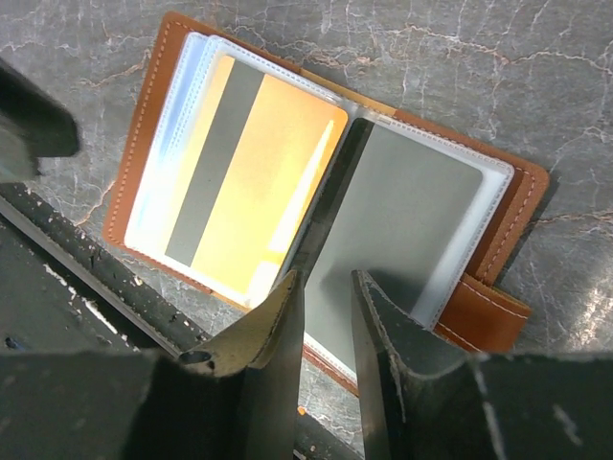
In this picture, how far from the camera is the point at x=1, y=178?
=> roughly 11.5 cm
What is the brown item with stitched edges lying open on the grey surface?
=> It looks like an open card holder or wallet with clear plastic sleeves.
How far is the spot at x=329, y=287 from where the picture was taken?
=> roughly 15.8 cm
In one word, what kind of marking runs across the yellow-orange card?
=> Stripe
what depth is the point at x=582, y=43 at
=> roughly 12.4 cm
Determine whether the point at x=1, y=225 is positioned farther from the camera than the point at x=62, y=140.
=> yes
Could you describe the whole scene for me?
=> A brown, stitched card holder lies open on a grey, veined surface, with a yellow-orange card on one side and a plain grey panel on the other. Dark gripper fingers reach in from the bottom of the view, and another dark, blurry object pokes in from the left.
